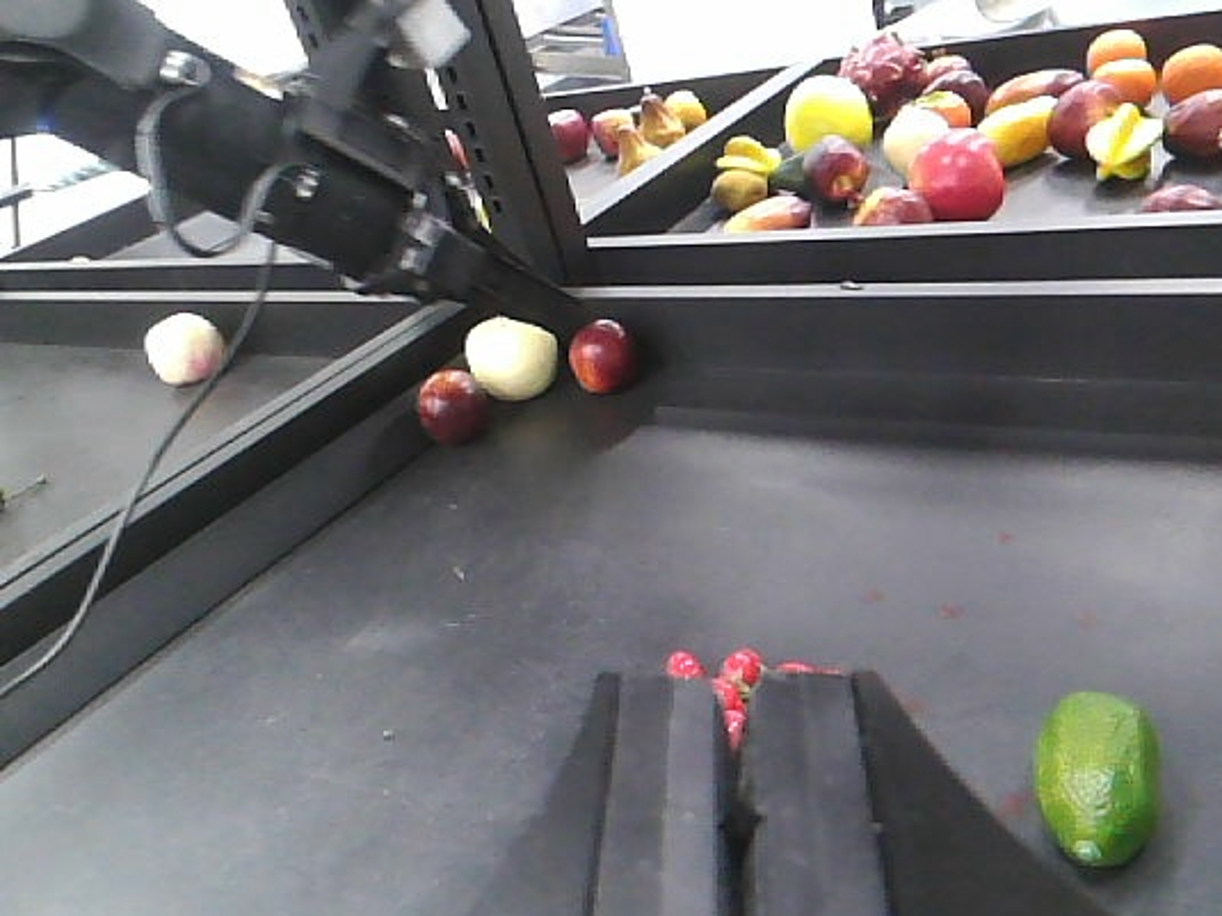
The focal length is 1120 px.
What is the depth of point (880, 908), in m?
0.081
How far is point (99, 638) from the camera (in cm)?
77.0
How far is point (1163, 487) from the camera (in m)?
0.700
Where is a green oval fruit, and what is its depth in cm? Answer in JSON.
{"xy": [1099, 786], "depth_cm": 45.3}
